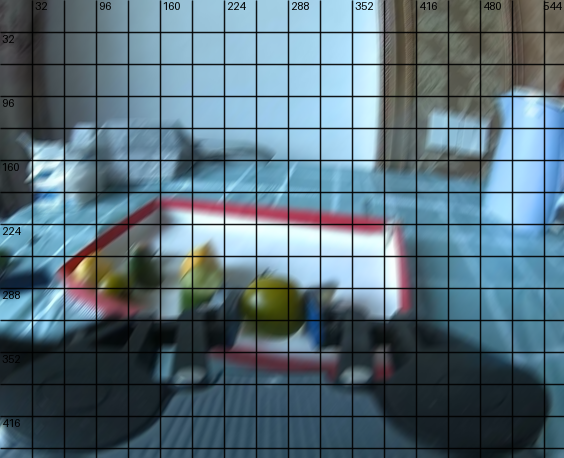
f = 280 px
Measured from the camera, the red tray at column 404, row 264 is 232 mm away.
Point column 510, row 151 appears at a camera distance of 350 mm.
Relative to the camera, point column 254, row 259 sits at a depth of 300 mm.
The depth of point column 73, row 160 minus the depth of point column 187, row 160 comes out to -143 mm.
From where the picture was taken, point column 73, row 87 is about 757 mm away.
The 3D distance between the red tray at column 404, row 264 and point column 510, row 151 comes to 344 mm.
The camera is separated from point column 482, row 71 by 494 mm.
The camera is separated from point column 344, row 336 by 77 mm.
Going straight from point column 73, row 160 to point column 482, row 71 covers 940 mm.
